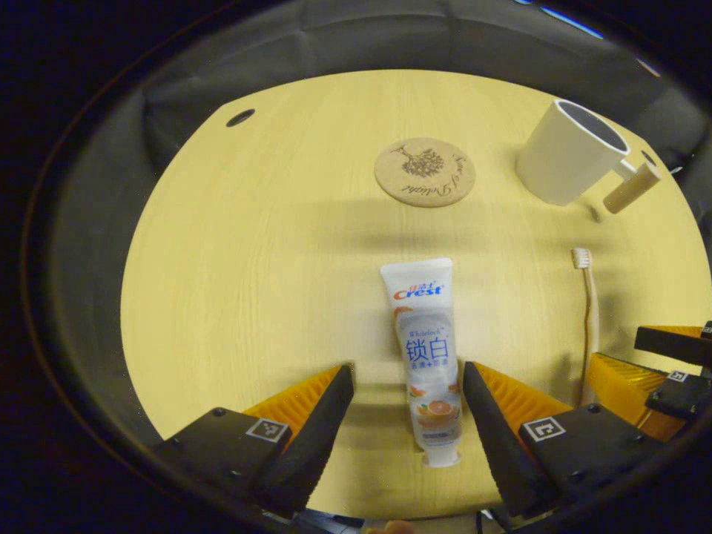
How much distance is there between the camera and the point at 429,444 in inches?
4.00

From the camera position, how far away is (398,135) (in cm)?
18.3

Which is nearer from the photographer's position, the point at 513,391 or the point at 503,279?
the point at 513,391

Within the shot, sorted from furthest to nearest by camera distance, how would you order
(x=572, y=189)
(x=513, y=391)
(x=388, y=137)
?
1. (x=388, y=137)
2. (x=572, y=189)
3. (x=513, y=391)

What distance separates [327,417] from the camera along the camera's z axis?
0.090 metres

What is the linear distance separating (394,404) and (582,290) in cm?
17.7

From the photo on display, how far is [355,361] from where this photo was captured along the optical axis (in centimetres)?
14.3

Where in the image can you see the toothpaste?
(425,356)

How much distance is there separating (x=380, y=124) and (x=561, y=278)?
0.732 feet

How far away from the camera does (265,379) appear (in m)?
0.150

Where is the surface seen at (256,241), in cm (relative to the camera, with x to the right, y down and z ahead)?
(-8.0, -2.3, 17.5)

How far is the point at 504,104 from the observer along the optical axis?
0.179 m

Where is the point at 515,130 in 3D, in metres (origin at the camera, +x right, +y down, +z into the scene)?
(0.158, -0.170, 0.168)

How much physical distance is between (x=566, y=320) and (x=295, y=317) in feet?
0.659

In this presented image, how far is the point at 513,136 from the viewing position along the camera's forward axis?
166 mm

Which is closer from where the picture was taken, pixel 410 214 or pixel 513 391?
pixel 513 391

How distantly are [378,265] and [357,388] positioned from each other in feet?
0.309

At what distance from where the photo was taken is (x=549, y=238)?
13.9cm
